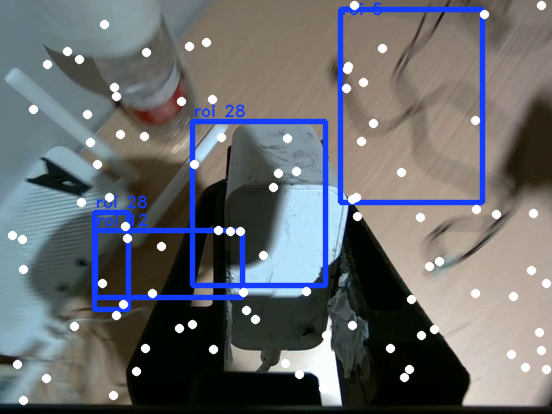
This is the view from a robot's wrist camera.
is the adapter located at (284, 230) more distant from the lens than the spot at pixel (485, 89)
No
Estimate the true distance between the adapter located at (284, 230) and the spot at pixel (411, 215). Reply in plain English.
Straight line: 37.2 centimeters.
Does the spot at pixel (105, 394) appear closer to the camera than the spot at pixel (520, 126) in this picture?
Yes
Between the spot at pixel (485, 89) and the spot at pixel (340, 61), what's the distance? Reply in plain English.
~17.8 centimeters
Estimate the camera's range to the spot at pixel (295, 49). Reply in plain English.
Somewhere near 49.6 centimeters.
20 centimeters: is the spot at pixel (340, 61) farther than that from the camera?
Yes
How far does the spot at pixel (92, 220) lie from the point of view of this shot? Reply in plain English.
Around 39.2 centimeters.
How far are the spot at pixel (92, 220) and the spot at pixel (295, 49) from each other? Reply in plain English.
Somewhere around 33.3 centimeters.
